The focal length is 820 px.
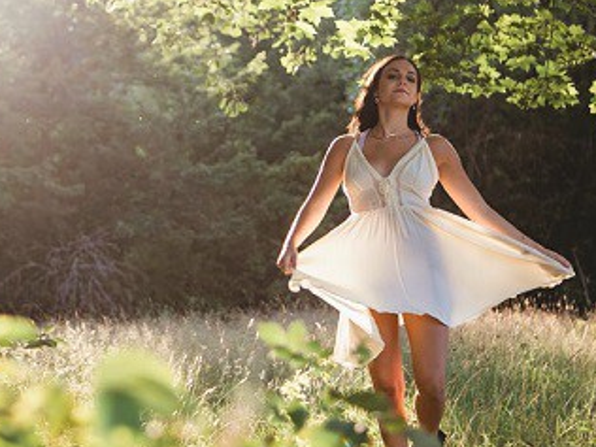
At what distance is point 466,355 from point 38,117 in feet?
33.7

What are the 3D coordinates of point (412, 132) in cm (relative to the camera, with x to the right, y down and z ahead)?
(60, -49, 453)

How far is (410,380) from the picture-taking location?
6500 mm

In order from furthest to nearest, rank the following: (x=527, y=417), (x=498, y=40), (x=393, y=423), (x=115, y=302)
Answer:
(x=115, y=302)
(x=498, y=40)
(x=527, y=417)
(x=393, y=423)

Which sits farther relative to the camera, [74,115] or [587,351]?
[74,115]

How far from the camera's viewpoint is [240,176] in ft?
52.5

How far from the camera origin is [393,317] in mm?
4219

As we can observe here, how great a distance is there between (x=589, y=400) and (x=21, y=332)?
5154 millimetres

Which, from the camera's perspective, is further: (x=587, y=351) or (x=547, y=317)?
(x=547, y=317)

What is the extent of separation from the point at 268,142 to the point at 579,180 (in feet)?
20.6

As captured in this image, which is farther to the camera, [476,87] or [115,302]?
[115,302]

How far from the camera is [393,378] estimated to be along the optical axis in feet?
13.5

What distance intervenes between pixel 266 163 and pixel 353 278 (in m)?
13.1

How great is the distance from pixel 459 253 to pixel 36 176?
11.2 meters

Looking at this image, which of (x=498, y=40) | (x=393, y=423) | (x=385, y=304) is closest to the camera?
(x=393, y=423)

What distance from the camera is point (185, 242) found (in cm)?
1539

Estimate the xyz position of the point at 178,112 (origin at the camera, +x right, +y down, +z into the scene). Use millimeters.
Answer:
(-2317, -2150, 15760)

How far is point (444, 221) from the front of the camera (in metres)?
4.31

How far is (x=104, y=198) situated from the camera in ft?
51.0

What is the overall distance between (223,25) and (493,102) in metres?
11.9

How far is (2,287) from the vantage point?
13791mm

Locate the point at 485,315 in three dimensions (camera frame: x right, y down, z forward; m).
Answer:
(2.12, 1.06, 9.80)

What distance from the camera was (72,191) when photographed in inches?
573
